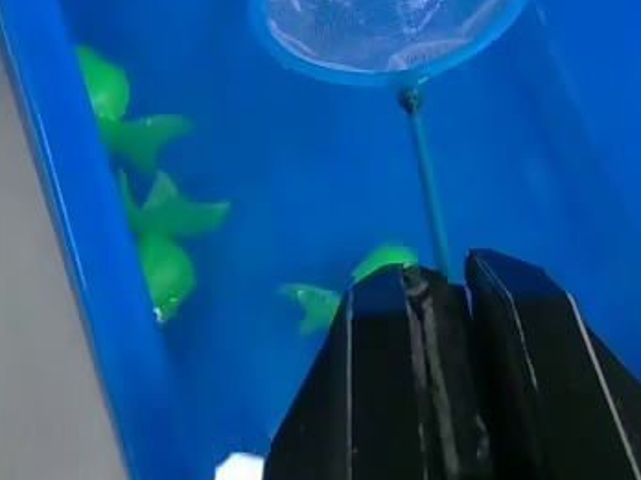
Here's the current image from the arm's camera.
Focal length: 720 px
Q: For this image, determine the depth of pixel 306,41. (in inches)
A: 7.5 in
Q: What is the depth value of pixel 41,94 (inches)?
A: 5.0 in
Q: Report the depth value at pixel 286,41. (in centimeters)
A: 19.1 cm
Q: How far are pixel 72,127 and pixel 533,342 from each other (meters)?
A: 0.092 m
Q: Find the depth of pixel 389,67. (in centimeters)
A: 18.6 cm
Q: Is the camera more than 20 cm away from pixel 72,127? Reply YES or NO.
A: NO
